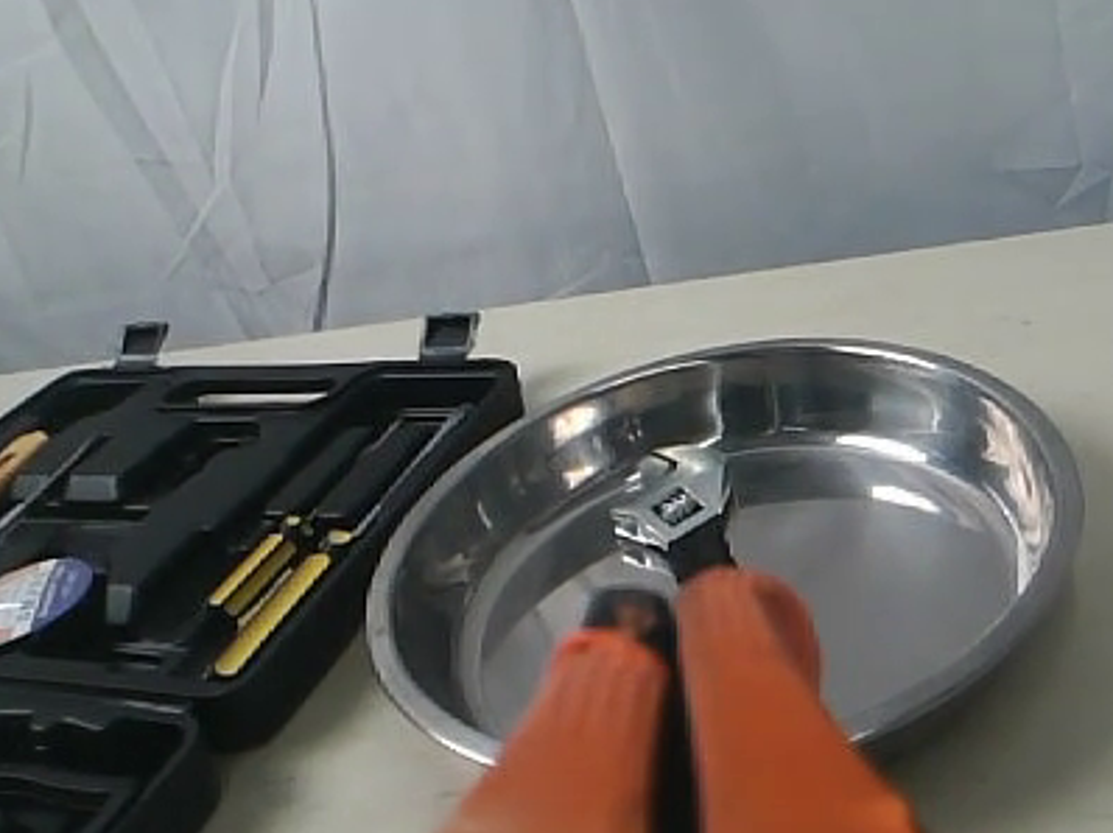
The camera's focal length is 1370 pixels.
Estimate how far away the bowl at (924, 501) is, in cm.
46.5
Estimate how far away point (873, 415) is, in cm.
54.0
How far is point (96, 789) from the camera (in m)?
0.439
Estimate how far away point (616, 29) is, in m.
0.739
